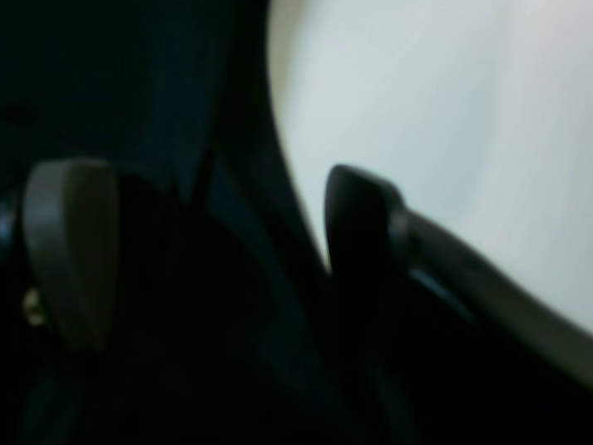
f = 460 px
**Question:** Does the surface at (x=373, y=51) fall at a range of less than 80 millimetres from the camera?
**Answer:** nope

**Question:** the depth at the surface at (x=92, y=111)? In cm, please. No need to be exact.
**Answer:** Around 11 centimetres.

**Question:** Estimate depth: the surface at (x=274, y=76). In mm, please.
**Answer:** Close to 119 millimetres.

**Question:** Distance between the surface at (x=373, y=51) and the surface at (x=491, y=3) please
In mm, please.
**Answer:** They're about 38 millimetres apart.

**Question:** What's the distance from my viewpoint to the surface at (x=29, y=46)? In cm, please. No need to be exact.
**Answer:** Close to 10 centimetres.

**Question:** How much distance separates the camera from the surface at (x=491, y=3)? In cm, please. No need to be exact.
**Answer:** That's 14 centimetres.

